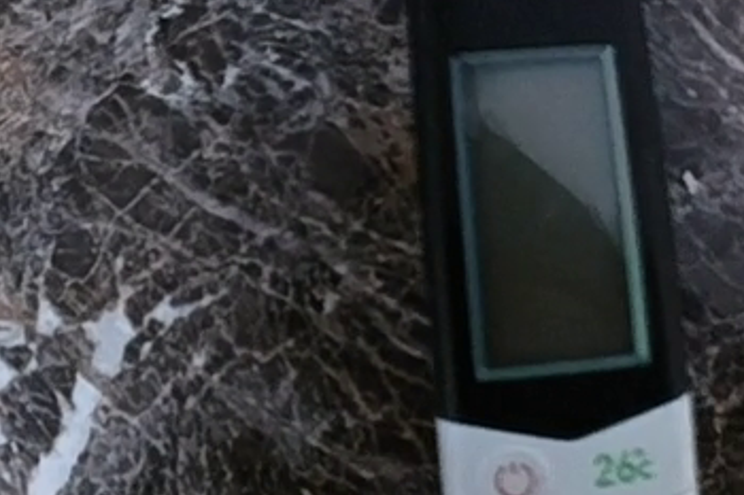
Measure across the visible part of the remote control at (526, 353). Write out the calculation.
True size ≈ 2.7 cm
Opposite edges: (434, 360), (680, 342)
Size in the image = √((680 - 434)² + (360 - 342)²) = 247 px
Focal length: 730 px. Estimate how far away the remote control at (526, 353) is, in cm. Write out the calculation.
Distance = focal length × true size / size in the image = 730 × 2.7 / 247 = 8.0 cm
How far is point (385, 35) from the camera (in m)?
0.108
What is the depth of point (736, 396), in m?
0.102
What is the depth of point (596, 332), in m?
0.078
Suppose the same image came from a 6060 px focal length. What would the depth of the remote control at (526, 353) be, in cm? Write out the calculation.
Distance = focal length × true size / size in the image = 6060 × 2.7 / 247 = 66.2 cm
